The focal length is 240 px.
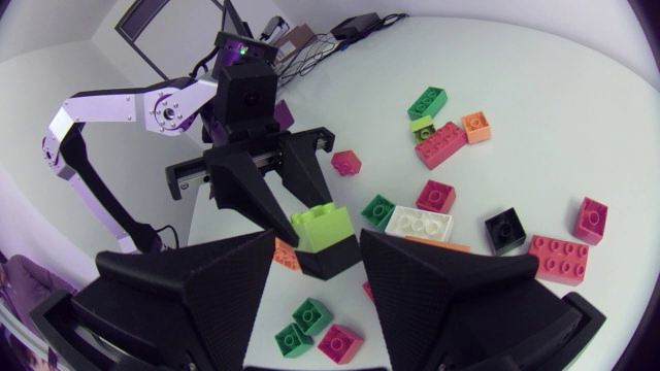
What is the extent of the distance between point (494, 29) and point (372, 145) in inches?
16.00

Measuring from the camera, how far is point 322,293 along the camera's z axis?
249 mm

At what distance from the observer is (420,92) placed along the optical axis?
366 millimetres

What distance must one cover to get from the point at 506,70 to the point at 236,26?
787 mm

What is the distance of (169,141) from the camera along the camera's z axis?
7.053ft

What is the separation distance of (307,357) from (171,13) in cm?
300.9

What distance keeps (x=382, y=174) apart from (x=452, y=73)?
0.235 metres

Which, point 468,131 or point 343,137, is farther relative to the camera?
point 343,137

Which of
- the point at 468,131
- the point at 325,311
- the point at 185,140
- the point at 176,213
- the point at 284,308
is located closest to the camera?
the point at 325,311

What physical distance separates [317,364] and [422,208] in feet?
0.661

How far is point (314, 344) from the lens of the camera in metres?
0.207

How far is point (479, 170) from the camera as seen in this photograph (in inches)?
8.63

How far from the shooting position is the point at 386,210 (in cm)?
25.3

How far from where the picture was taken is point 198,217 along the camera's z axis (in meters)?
0.638

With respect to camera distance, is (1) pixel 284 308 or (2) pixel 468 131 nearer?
(2) pixel 468 131

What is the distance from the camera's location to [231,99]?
170 mm

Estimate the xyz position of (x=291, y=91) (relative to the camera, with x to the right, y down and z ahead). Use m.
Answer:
(-0.109, -0.302, 0.818)

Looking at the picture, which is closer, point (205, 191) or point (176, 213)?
point (205, 191)

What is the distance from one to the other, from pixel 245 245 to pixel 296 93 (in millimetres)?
740

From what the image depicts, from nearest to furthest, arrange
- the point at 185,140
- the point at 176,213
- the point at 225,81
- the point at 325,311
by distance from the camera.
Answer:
the point at 225,81, the point at 325,311, the point at 176,213, the point at 185,140

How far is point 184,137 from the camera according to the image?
2466mm

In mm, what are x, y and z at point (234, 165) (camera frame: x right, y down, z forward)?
(-61, -6, 158)

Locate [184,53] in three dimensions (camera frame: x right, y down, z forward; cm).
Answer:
(-153.5, -135.2, 204.5)
